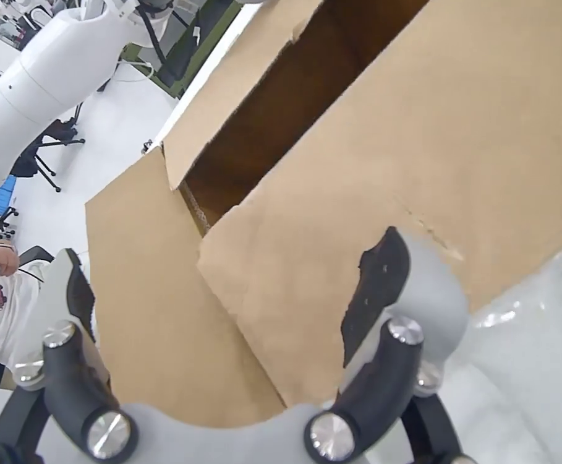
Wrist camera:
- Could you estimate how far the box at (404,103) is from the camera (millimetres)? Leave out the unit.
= 170
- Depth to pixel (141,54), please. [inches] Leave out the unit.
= 60.6
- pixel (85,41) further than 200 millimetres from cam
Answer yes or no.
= Yes.
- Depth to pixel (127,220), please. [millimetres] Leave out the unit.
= 298
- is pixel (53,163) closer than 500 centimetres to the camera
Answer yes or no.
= Yes.
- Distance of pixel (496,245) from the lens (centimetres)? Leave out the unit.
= 13.6
